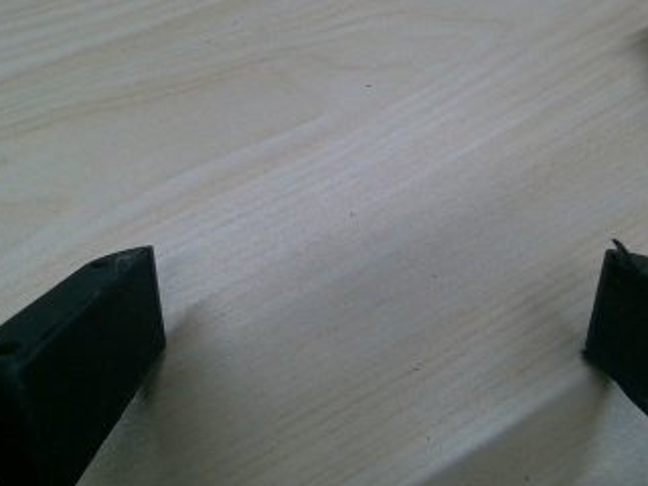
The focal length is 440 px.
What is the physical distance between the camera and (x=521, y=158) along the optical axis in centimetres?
11.8

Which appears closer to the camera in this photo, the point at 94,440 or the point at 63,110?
the point at 94,440

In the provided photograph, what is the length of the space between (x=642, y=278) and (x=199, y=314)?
0.088m

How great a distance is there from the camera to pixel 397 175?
117 mm

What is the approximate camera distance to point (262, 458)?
8.8 cm

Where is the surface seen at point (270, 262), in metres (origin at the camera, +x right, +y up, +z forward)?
(-0.013, -0.005, 0.107)

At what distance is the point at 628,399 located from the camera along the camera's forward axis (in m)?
0.089

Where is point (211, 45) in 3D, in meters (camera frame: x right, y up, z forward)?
(-0.036, 0.063, 0.142)

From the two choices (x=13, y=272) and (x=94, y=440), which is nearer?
(x=94, y=440)

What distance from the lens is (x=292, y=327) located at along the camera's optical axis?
10.0 centimetres

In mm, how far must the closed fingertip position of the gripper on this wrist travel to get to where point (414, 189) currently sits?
24

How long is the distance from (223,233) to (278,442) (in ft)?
0.166

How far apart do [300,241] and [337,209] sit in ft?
0.042

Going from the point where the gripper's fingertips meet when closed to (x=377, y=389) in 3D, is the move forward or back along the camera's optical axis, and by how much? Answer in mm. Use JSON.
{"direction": "back", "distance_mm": 20}

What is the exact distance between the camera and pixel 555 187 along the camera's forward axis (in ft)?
0.373

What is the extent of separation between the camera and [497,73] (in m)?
0.132

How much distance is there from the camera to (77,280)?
0.074 m

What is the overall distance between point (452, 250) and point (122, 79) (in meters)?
0.111

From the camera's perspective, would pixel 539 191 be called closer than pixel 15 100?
Yes

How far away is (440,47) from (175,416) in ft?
0.419

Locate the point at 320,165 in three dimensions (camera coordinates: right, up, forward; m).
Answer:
(-0.001, 0.021, 0.119)

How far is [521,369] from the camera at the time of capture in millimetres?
94

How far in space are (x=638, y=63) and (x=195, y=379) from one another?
0.156 metres

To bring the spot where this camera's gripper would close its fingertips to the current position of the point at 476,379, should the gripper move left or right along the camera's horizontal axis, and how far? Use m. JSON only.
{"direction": "right", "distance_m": 0.020}

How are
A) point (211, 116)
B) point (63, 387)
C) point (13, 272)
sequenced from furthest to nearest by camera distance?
point (211, 116) > point (13, 272) > point (63, 387)

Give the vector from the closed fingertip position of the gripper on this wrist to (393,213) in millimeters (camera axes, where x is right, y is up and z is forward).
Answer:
(5, 15, -1)

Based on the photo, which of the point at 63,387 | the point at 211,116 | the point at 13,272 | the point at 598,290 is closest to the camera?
the point at 63,387
